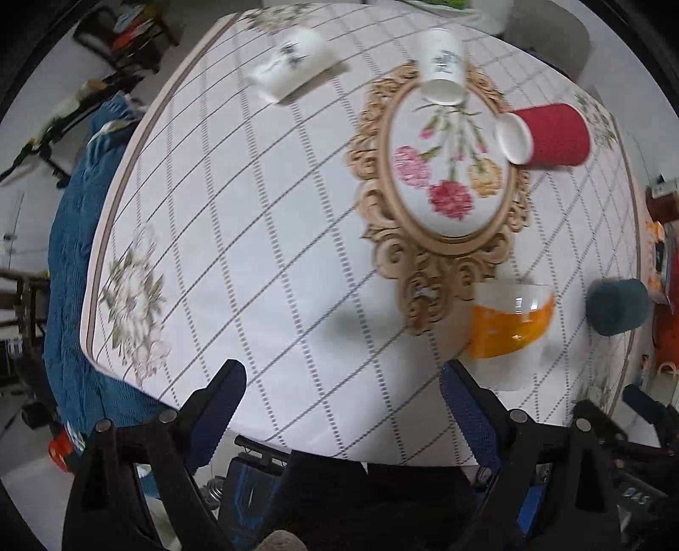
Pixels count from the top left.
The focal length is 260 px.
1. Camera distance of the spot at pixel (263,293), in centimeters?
Approx. 23.3 cm
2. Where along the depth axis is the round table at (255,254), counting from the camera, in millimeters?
Approx. 235 mm
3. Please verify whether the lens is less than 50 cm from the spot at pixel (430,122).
Yes
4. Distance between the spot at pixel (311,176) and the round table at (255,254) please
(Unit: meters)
Approx. 0.093 m
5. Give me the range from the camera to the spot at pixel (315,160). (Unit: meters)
Approx. 0.236 m
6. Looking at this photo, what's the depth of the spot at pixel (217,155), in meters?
Approx. 0.242 m
